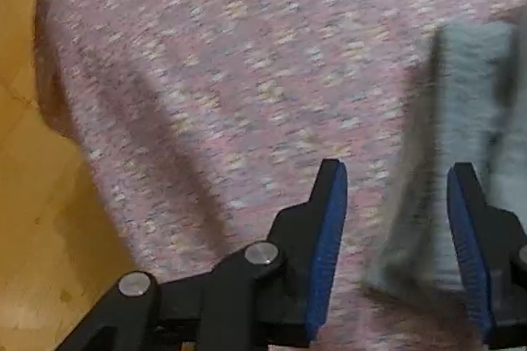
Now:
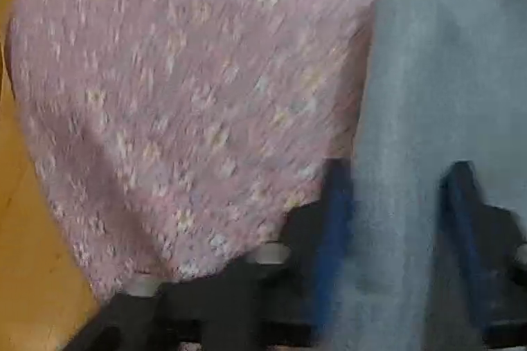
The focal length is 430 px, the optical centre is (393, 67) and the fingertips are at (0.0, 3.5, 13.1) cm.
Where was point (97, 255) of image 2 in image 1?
[133, 197]
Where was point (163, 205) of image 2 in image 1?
[218, 147]
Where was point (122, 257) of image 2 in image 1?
[159, 199]
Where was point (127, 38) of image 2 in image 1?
out of view
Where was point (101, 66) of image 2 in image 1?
[160, 22]
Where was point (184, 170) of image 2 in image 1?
[239, 118]
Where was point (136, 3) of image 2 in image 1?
out of view
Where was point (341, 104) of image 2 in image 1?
[381, 71]
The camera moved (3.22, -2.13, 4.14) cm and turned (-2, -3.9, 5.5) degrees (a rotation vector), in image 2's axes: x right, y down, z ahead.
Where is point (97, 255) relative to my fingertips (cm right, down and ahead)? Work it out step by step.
In image 1: (133, 197)
Lens distortion: too large to triangulate
Estimated depth ≈ 15.7 cm
Right of the camera ≈ -14.4 cm
Down from the camera ≈ 9.2 cm
From the fingertips = (right, down, depth) − fingertips = (-14.4, 9.2, 15.7) − (0.0, 3.5, 13.1) = (-14.4, 5.7, 2.6) cm
Between the fingers? no
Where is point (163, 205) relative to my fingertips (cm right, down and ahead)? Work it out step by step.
In image 1: (218, 147)
Lens distortion: too large to triangulate
Estimated depth ≈ 16.1 cm
Right of the camera ≈ -10.0 cm
Down from the camera ≈ 6.0 cm
From the fingertips = (right, down, depth) − fingertips = (-10.0, 6.0, 16.1) − (0.0, 3.5, 13.1) = (-10.0, 2.5, 3.0) cm
Between the fingers? no
